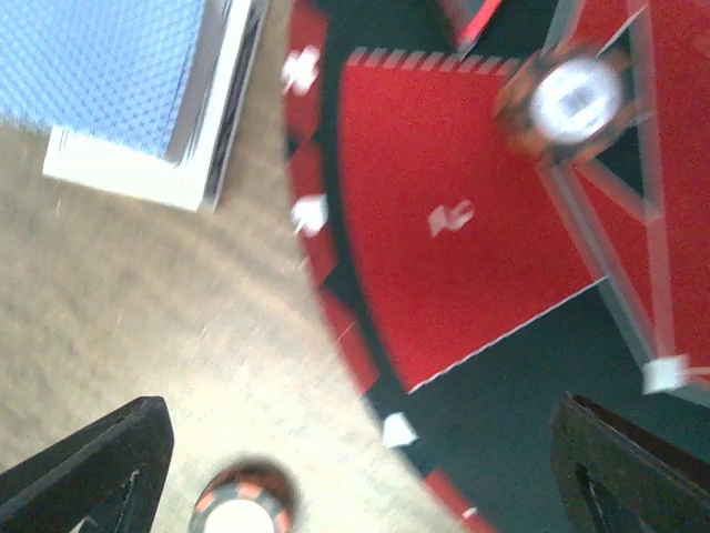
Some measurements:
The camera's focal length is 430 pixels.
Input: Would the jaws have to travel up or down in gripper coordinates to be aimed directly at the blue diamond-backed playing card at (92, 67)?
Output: up
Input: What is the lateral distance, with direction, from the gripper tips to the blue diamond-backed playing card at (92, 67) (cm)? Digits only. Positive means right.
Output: -9.0
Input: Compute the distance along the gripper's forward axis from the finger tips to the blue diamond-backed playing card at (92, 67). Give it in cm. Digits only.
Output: 8.5
